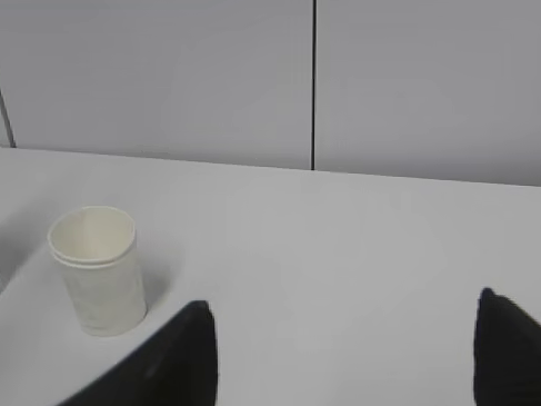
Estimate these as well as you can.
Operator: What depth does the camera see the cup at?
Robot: 41.3 cm.
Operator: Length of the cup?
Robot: 10.7 cm.
